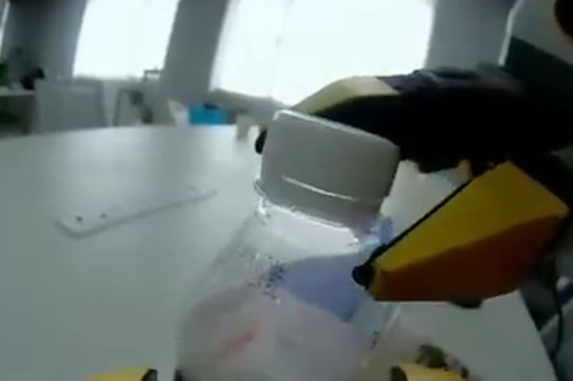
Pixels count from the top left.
If this image were rotated a full 360 degrees, on which side of the white power strip would the white cap at [324, 163] be, left or right?
A: left B: right
B

If a bug swapped left and right in a detector, which object would it wrongly call the left one, the white cap at [324, 163] or the white power strip?
A: the white power strip B: the white cap
B

Does `assert z(the white power strip) <= z(the white cap at [324, 163])` pass, with z the distance along the camera's optical axis?
A: no B: yes
A

With only the camera's flash lighting them and equally reflective surfaces, which should I tell someone will look dimmer, the white power strip or the white cap at [324, 163]?
A: the white power strip B: the white cap
A

